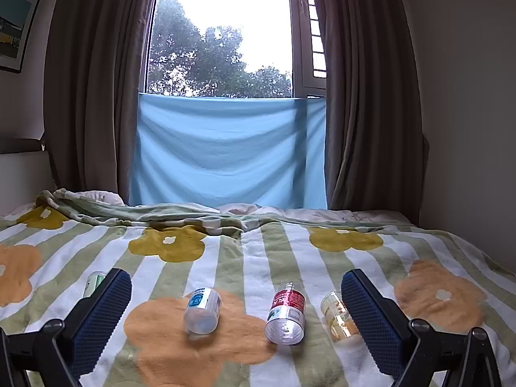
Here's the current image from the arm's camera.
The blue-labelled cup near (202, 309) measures 5.7 centimetres across.
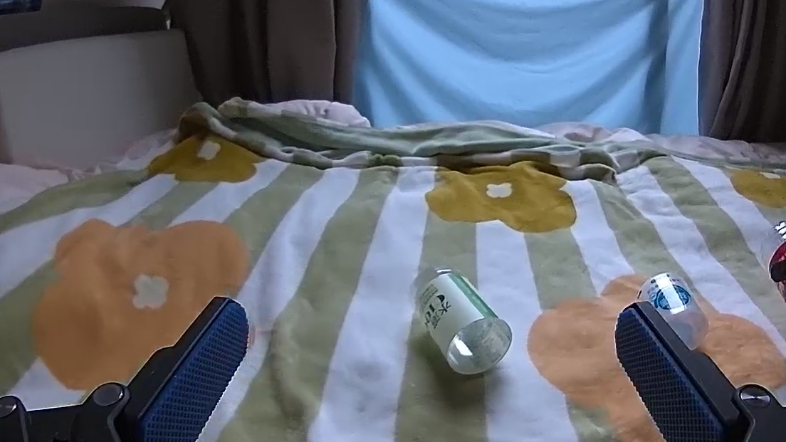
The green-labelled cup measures 5.9 centimetres across.
